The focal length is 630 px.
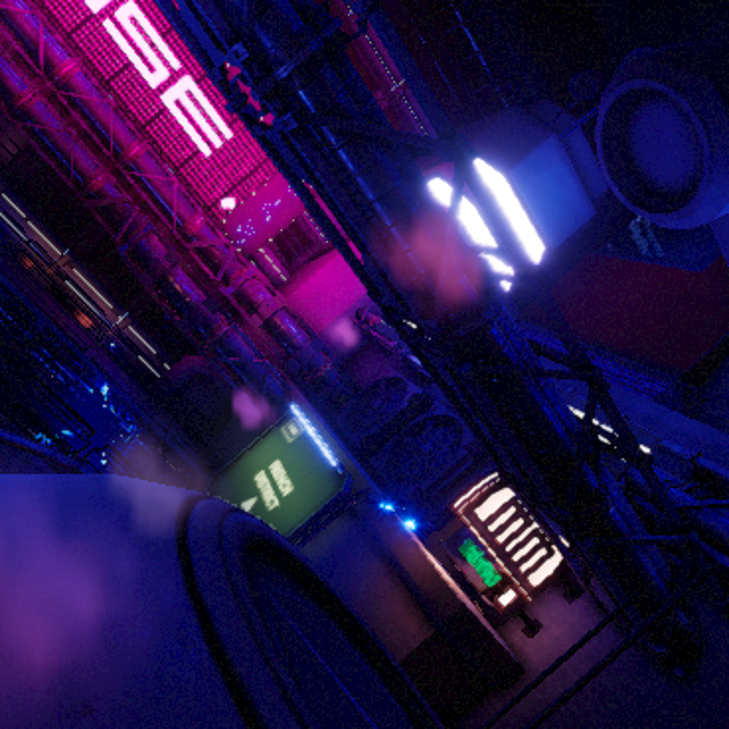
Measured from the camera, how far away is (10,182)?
34029 millimetres

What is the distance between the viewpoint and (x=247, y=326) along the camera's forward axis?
38.5 m

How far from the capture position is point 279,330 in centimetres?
3144

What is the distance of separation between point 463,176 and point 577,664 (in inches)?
533

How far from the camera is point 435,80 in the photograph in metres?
47.8

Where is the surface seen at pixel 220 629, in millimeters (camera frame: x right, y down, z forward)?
(-776, 1403, 3289)

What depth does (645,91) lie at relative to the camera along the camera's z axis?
2146 centimetres

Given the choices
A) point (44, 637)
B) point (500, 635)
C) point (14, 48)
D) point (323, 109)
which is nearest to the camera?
point (44, 637)

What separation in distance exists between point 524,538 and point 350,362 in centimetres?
2171

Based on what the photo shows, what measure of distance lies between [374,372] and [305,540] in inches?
878

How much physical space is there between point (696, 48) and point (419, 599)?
1833cm

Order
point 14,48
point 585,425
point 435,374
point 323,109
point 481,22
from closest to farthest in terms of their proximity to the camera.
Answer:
point 323,109, point 585,425, point 435,374, point 14,48, point 481,22

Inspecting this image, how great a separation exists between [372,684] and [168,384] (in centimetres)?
2833

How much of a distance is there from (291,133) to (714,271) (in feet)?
106

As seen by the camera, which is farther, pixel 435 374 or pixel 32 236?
pixel 32 236

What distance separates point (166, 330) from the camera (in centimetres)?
4016

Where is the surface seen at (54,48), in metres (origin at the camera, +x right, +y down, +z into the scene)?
(-15.90, -16.15, 30.88)

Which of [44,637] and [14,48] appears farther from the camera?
[14,48]

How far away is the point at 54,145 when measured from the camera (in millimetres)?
31767

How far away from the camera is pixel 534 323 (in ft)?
134

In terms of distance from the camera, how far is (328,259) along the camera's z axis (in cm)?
3894

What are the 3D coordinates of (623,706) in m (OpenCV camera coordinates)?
(6.11, 8.19, 15.83)

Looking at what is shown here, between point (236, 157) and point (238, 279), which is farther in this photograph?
point (236, 157)
